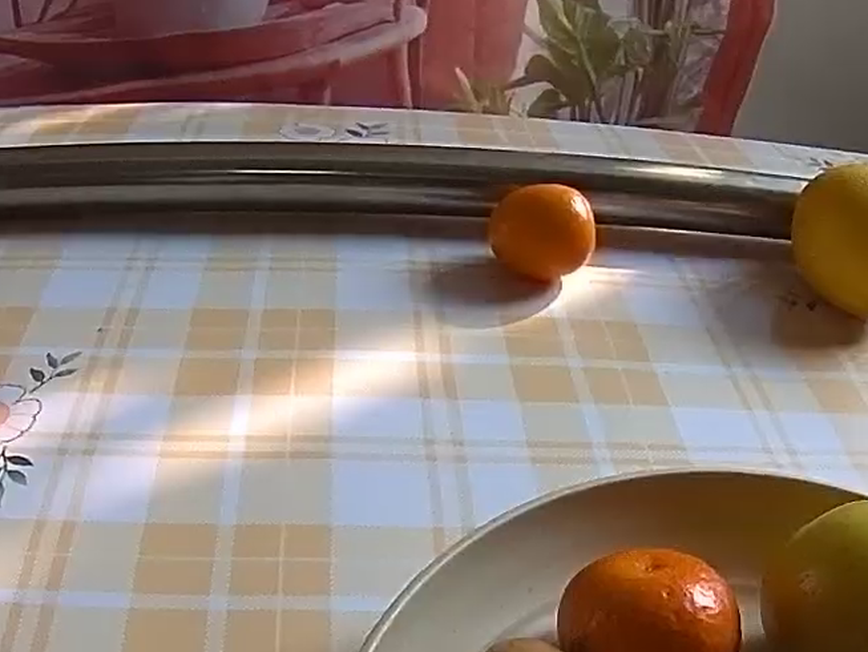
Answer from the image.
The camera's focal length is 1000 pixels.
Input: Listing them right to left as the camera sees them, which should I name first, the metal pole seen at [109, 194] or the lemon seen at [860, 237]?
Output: The lemon.
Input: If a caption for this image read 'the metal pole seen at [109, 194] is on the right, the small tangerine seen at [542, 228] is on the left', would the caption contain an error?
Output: Yes.
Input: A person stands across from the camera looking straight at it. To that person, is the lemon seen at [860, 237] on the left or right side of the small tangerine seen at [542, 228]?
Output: Left.
